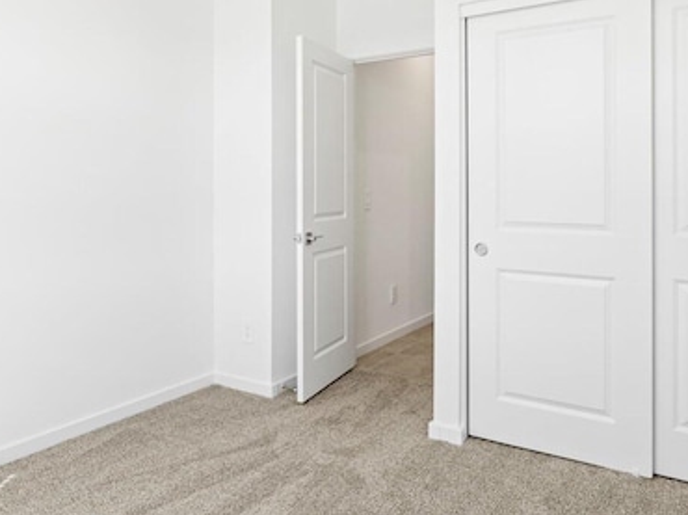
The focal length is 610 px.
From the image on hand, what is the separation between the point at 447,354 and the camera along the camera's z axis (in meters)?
3.03

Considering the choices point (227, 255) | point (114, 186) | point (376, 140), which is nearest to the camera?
point (114, 186)

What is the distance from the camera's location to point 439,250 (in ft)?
9.87

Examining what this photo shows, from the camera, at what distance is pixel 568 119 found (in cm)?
269

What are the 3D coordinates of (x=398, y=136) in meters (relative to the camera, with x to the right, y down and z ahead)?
(0.44, -0.99, 4.95)

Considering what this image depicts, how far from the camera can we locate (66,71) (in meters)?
2.76

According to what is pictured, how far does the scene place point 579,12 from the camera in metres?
2.61

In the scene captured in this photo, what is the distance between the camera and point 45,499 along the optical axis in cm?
237

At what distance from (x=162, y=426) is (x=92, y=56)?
189cm

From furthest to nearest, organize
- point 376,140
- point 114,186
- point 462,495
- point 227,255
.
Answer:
point 376,140
point 227,255
point 114,186
point 462,495

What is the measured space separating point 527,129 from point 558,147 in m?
0.16

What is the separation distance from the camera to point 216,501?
238 cm

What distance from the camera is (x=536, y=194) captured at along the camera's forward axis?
2782mm

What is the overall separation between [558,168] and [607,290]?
0.56 metres

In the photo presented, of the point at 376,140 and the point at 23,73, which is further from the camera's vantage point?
the point at 376,140

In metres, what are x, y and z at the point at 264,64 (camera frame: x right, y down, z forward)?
(-0.46, -1.13, 3.45)

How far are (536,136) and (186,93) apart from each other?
1953mm

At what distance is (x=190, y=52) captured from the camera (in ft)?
11.3

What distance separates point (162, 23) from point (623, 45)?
2.33 m

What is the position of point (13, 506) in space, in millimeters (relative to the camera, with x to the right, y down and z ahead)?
(-1235, 923, 2306)

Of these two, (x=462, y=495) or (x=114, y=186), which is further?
(x=114, y=186)

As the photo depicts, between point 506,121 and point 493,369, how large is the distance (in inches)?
45.3
